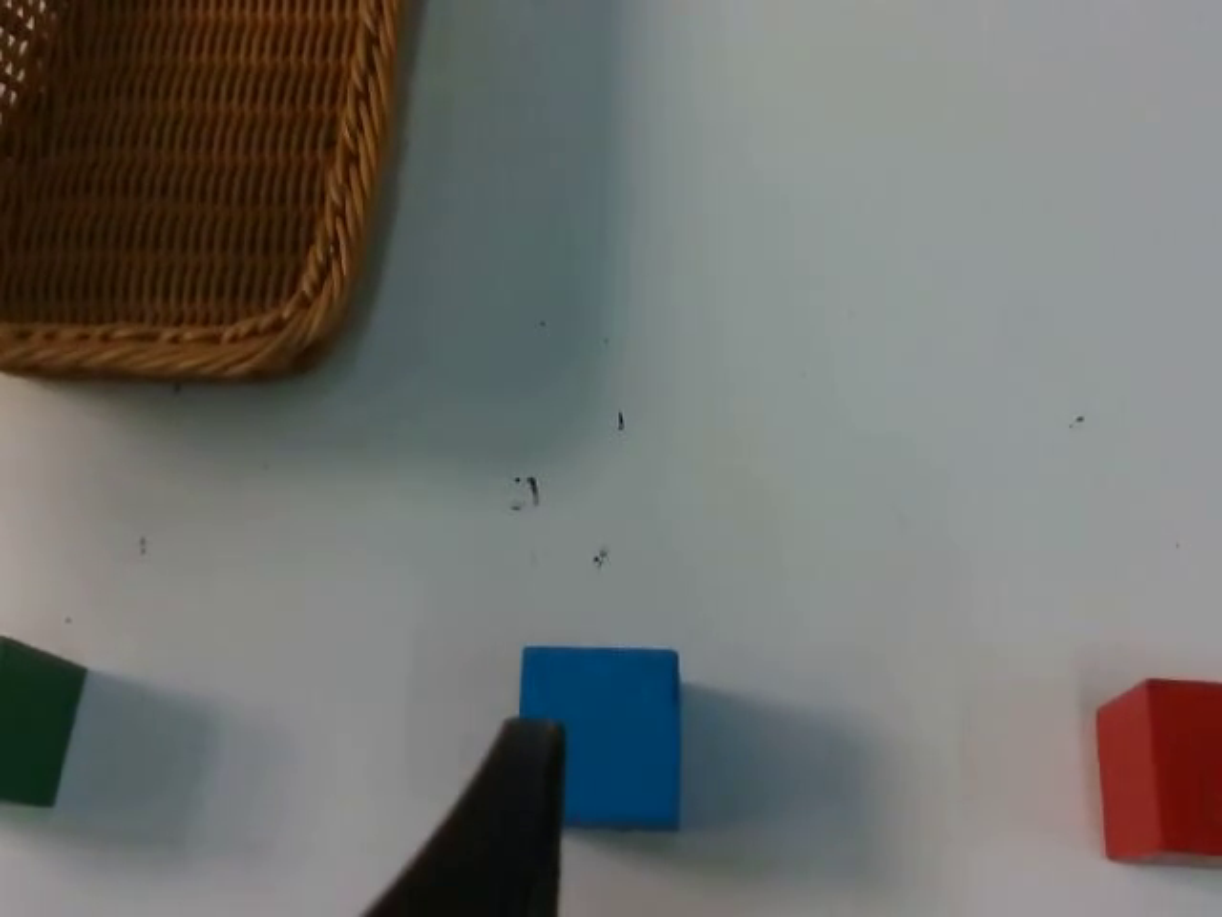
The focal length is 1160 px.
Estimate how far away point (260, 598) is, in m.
0.431
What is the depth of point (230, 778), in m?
0.407
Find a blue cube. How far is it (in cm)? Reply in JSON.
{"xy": [602, 736], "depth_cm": 35.0}
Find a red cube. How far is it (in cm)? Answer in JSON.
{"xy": [1163, 768], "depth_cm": 33.2}
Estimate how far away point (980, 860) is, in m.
0.375
